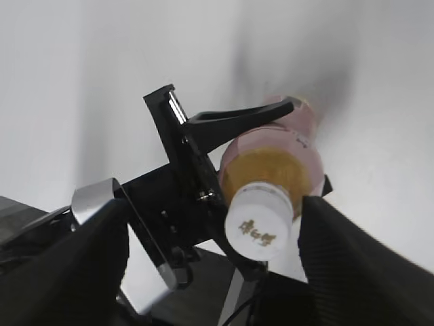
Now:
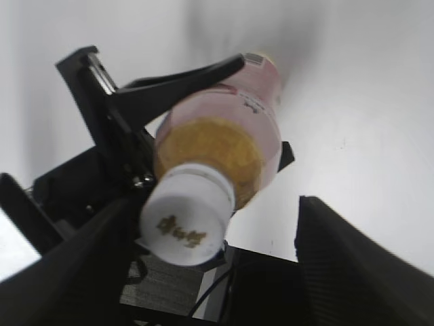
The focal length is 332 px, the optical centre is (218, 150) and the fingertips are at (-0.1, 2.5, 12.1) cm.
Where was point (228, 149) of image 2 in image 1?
[286, 174]
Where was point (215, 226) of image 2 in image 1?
[282, 230]
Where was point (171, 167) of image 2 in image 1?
[243, 184]
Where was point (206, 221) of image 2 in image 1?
[276, 226]
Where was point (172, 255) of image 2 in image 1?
[249, 251]
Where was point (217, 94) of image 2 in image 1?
[273, 130]
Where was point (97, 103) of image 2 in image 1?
[172, 130]
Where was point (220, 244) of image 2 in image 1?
[285, 244]
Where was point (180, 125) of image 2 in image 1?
[245, 152]
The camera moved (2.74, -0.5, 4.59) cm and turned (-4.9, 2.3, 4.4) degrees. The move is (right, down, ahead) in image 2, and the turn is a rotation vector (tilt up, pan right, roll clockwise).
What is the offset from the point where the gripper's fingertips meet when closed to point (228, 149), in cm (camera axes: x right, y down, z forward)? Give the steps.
Same point in image 1: (286, 174)
Lens distortion: small
With the camera's turn undone = (286, 174) rotated by (4.9, -2.3, -4.4) degrees = (273, 141)
Disparity in x = 273 − 228 = 45 px
Pixels from centre = 273 − 218 = 55 px
Depth = (focal length × move right − pixels from centre × move ahead) / disparity = (332 × 2.74 − 55 × 4.59) / 45 = (909.68 − 252.45) / 45 = 657.23 / 45 = 14.6 cm
Right of the camera = (x − centre x) × depth / focal length = (228 − 218) × 14.6 / 332 = 0.4 cm
Down from the camera = (y − centre y) × depth / focal length = (149 − 150) × 14.6 / 332 = 0.0 cm
Offset = (right, down, depth) − fingertips = (0.4, 0.0, 14.6) − (-0.1, 2.5, 12.1) = (0.5, -2.5, 2.5) cm
Would the fingertips close on that exact spot? no
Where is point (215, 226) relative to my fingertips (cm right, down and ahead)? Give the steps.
Same point in image 1: (282, 230)
Lens distortion: small
With the camera's turn undone = (282, 230) rotated by (4.9, -2.3, -4.4) degrees = (272, 196)
Disparity in x = 272 − 215 = 57 px
Pixels from centre = 272 − 218 = 54 px
Depth = (focal length × move right − pixels from centre × move ahead) / disparity = (332 × 2.74 − 54 × 4.59) / 57 = (909.68 − 247.86) / 57 = 661.82 / 57 = 11.6 cm
Right of the camera = (x − centre x) × depth / focal length = (215 − 218) × 11.6 / 332 = -0.1 cm
Down from the camera = (y − centre y) × depth / focal length = (226 − 150) × 11.6 / 332 = 2.7 cm
Offset = (right, down, depth) − fingertips = (-0.1, 2.7, 11.6) − (-0.1, 2.5, 12.1) = (0.0, 0.2, -0.5) cm
Would the fingertips close on that exact spot? yes
